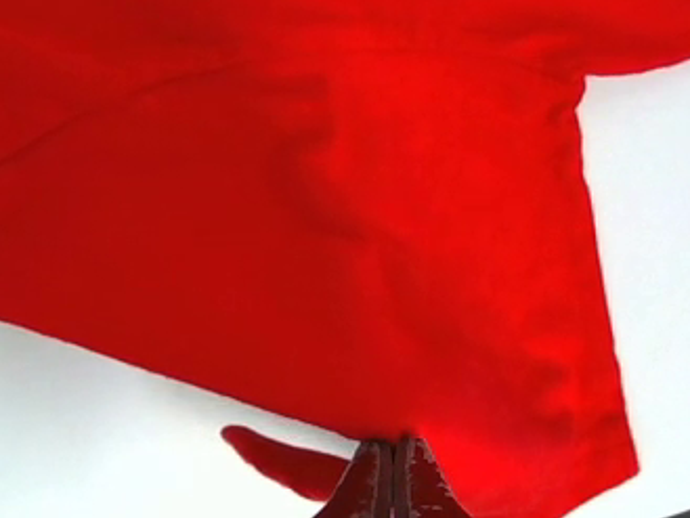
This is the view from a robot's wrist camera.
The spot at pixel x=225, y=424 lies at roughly 0.250 meters from the camera.
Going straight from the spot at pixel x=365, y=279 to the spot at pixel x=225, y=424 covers 0.063 meters.
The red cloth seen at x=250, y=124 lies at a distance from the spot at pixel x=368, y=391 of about 0.083 meters.
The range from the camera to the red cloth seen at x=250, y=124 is 0.229 meters.
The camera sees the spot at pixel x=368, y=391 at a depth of 0.244 meters.
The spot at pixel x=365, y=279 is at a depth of 0.237 meters.
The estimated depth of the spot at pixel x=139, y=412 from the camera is 0.243 meters.
